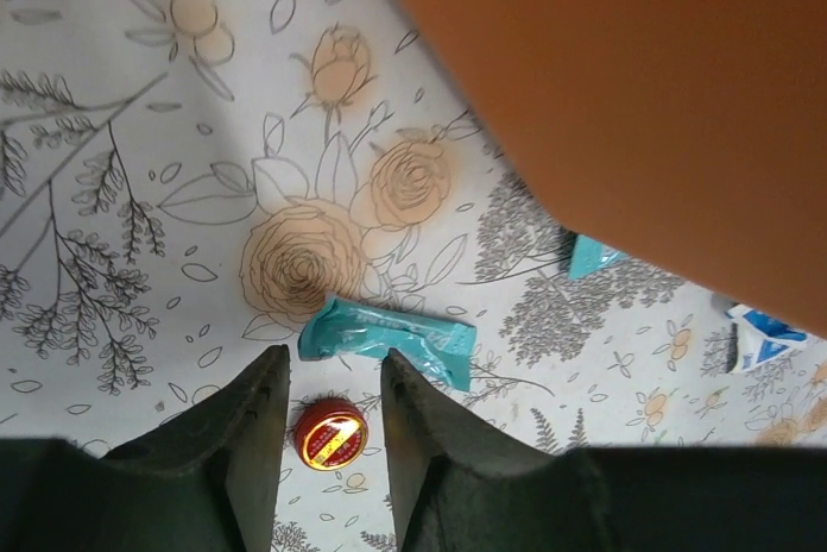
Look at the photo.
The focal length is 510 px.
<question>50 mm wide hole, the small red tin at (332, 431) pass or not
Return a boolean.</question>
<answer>true</answer>
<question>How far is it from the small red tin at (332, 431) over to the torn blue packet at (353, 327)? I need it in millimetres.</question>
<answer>38</answer>
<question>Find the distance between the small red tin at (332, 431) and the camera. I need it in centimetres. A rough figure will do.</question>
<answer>17</answer>
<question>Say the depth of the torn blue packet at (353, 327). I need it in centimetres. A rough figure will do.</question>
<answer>16</answer>
